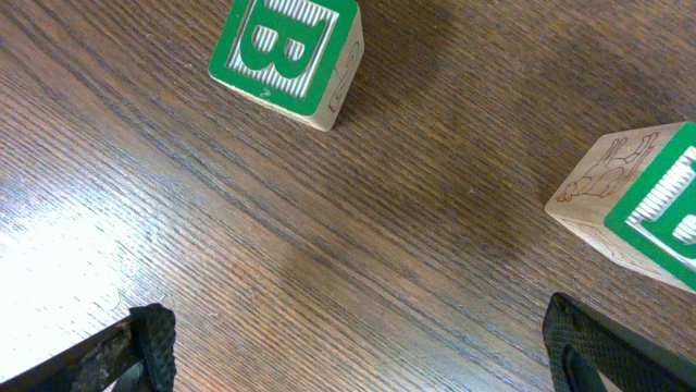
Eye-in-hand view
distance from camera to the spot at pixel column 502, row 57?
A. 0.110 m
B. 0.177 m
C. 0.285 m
A.
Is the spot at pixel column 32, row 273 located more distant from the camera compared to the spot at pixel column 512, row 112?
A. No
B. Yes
B.
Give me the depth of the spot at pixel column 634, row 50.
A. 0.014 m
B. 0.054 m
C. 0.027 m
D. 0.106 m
D.
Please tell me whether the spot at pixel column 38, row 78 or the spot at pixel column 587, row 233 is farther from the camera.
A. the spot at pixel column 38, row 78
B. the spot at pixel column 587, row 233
A.
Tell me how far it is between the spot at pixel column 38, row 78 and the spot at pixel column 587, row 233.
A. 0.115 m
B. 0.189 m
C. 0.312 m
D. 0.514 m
B.
